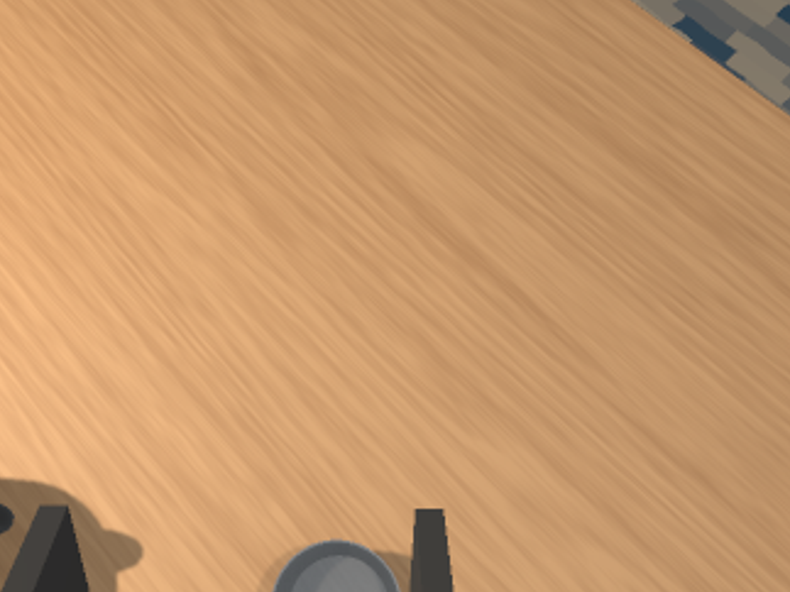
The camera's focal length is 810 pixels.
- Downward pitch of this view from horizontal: 69°
